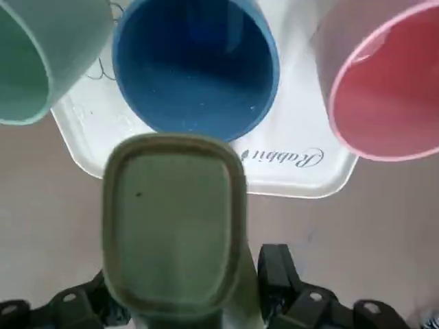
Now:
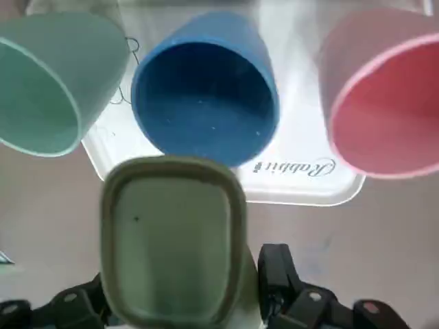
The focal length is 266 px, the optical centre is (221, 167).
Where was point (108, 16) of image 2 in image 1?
out of view
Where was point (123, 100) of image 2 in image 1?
[103, 76]
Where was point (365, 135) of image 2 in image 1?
[362, 118]
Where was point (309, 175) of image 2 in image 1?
[297, 165]
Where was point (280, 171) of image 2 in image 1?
[268, 160]
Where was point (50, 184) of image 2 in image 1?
[19, 168]
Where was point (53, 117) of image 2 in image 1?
[21, 84]
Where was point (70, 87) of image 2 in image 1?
[39, 40]
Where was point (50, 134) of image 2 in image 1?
[16, 102]
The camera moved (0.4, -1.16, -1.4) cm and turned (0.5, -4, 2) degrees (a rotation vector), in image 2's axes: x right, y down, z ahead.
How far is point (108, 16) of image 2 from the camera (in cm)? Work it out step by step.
Same point in image 1: out of view, so can't triangulate
Depth ≈ 21.0 cm
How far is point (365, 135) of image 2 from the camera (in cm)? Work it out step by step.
Same point in image 1: (362, 118)
Lens distortion: small
With the camera's turn undone = (362, 118) rotated by (-0.5, 4, -2) degrees = (385, 113)
Parallax in y = 113 - 135 = -22 px
Pixels from centre = 113 - 167 = -54 px
Depth = (focal length × move down - pixels from centre × move ahead) / parallax = (266 × (-1.16) - (-54) × (-1.4)) / (-22) = (-308.56 - 75.6) / (-22) = -384.16 / (-22) = 17.5 cm
